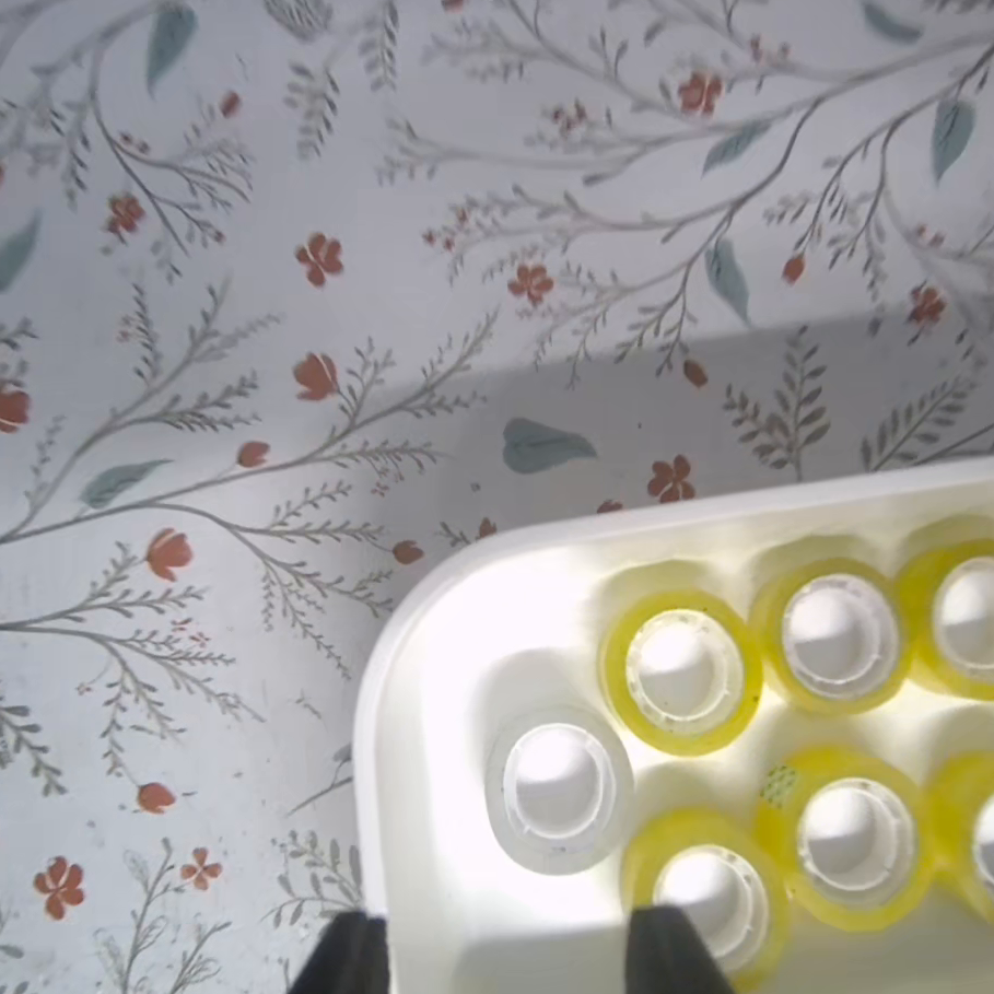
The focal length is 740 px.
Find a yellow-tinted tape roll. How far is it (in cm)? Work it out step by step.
Location: (815, 769)
Edge pixels: (766, 850), (924, 828)
Size in pixels = √((924 − 766)² + (850 − 828)²) = 160 px
True size ≈ 4.9 cm
Distance from the camera = focal length × true size / size in pixels = 740 × 4.9 / 160 = 22.7 cm
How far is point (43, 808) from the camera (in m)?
0.242
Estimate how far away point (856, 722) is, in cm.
24.5
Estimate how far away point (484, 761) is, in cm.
24.1
